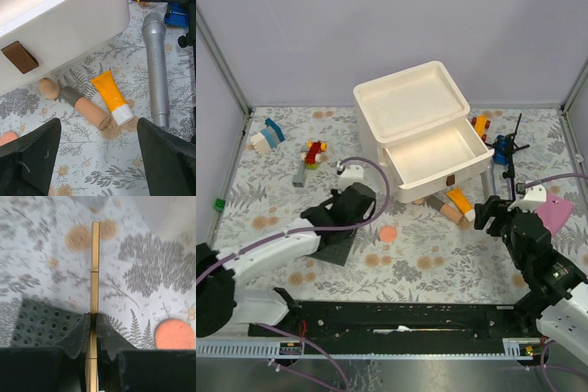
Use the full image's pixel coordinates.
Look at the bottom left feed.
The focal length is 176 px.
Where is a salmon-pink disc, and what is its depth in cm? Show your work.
Location: (174, 334)
Opposite edges: (154, 334), (194, 334)
Size in pixels = 194 - 154 = 40 px
True size: about 5.3 cm
Distance from the camera = focal length * true size / size in pixels = 176 * 5.3 / 40 = 23.3 cm
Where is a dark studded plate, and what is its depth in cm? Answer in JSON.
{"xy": [43, 326], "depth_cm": 24.3}
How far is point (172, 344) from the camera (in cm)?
23.1
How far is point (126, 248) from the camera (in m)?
0.249
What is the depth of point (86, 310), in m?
0.249
